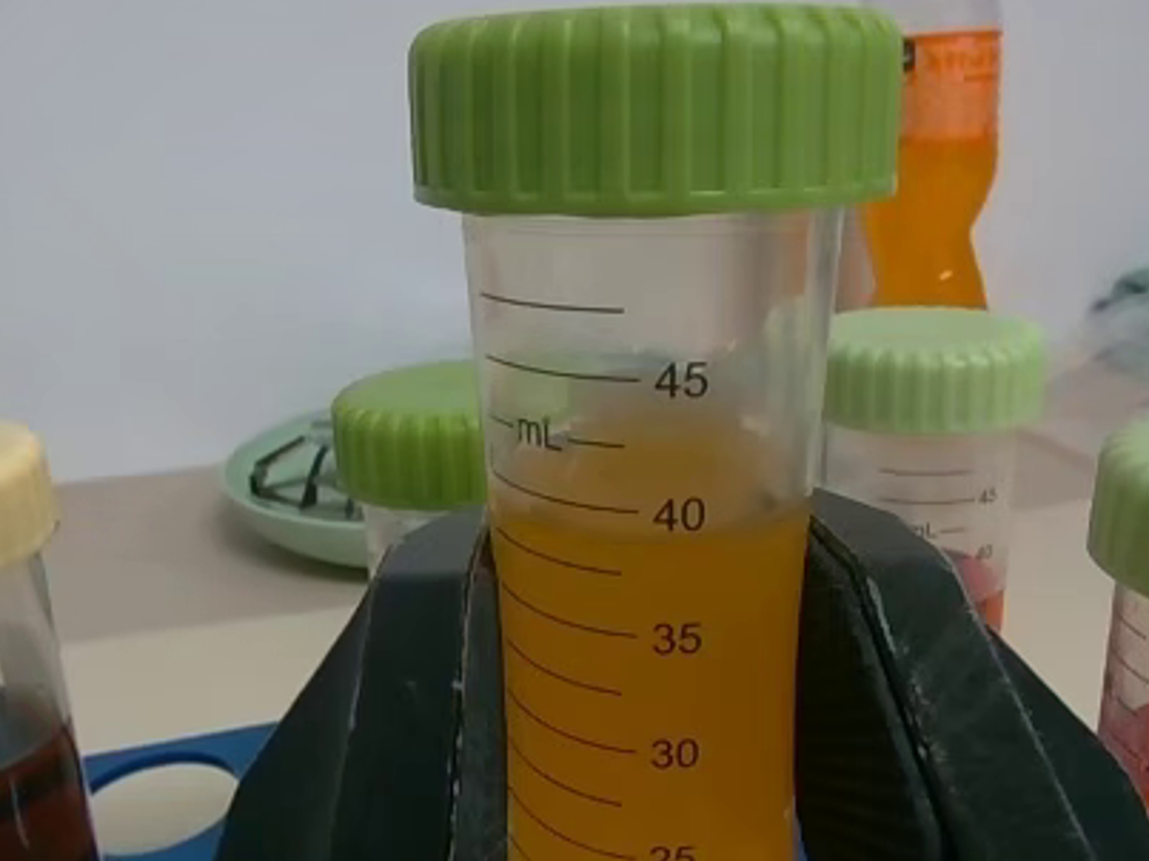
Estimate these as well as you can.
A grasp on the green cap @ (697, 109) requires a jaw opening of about 1.3 centimetres.
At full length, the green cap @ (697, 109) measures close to 3.3 centimetres.
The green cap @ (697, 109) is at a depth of 6.9 centimetres.
